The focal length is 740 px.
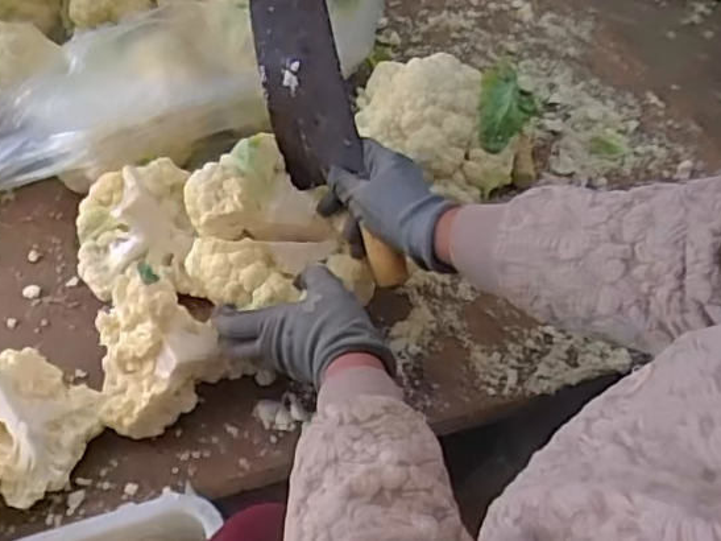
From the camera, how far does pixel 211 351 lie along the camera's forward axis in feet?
2.034

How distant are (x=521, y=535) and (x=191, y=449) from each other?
0.408 meters

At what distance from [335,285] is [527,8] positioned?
594 mm

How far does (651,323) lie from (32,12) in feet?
2.554

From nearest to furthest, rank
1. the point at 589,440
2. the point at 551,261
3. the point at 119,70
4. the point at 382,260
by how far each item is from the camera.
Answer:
the point at 589,440
the point at 551,261
the point at 382,260
the point at 119,70

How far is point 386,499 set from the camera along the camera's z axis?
38.7 cm

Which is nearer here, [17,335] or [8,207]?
[17,335]

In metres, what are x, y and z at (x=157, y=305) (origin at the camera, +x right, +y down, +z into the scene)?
(-0.163, 0.028, 0.594)

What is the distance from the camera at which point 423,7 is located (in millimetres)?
1025

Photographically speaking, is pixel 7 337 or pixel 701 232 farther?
pixel 7 337

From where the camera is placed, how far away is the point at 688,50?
1407 millimetres

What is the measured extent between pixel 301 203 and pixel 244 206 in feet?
0.224

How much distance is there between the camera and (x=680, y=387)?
0.258 meters

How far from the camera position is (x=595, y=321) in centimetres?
48.3

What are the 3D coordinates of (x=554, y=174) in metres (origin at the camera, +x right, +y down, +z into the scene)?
(0.206, -0.102, 0.795)

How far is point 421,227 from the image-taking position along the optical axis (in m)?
0.584

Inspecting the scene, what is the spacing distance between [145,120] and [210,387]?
10.87 inches

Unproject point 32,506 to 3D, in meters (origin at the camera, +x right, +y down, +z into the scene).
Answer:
(-0.269, 0.193, 0.603)

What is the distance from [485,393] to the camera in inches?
25.33

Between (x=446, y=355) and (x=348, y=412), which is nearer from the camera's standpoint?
(x=348, y=412)

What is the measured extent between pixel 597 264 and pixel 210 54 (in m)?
0.464

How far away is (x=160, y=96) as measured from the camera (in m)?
0.753

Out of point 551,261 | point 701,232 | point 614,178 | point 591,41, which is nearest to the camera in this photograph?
point 701,232
